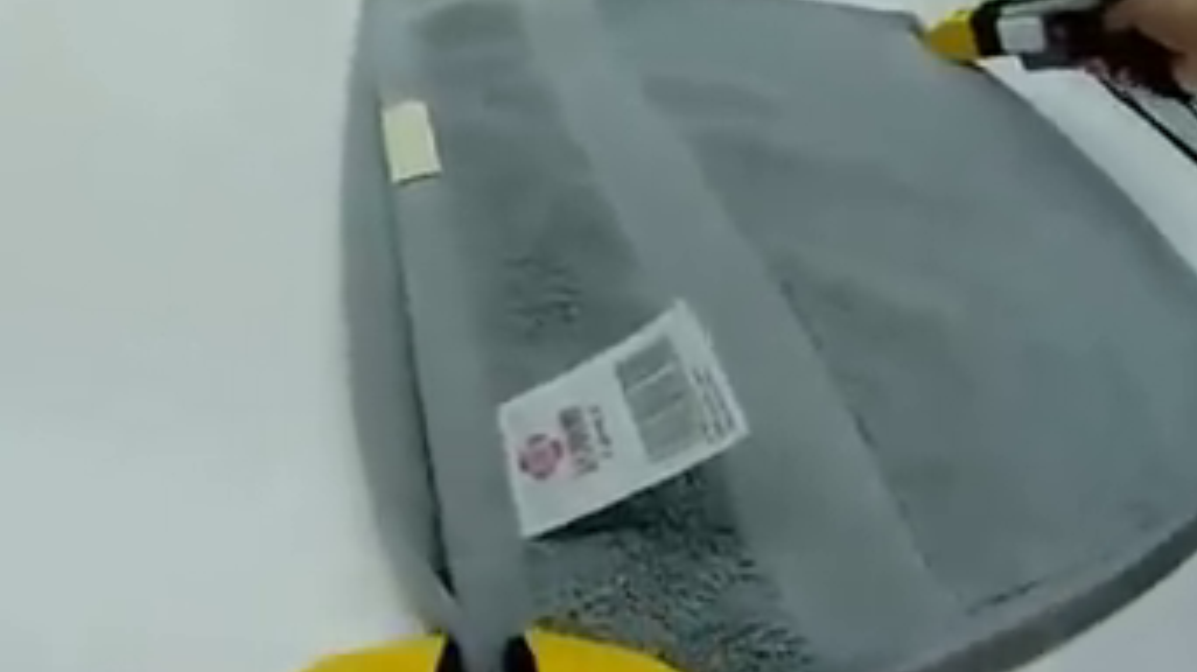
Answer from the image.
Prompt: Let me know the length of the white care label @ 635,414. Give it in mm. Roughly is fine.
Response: Maybe 45 mm.

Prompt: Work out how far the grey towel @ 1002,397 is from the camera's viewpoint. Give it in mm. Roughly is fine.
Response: 175 mm from the camera.

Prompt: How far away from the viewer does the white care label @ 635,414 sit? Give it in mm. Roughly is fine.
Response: It's 140 mm away.

